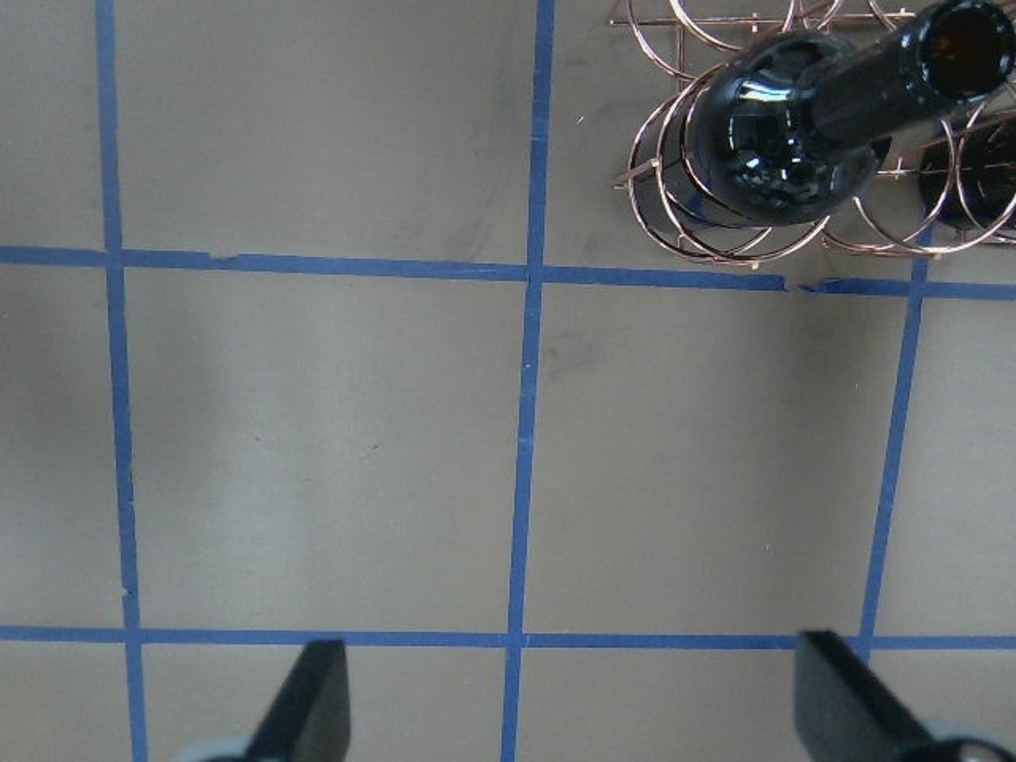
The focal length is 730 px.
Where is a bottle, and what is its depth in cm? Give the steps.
Position in the image: (785, 135)
Edge pixels: (780, 34), (879, 166)
Span in the image = √((879 - 780)² + (166 - 34)²) = 165 px
True span ≈ 6.1 cm
Depth = focal length × true span / span in the image = 730 × 6.1 / 165 = 27.0 cm
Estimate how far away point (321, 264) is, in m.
0.433
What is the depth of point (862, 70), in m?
0.209
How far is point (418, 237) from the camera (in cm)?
43.3
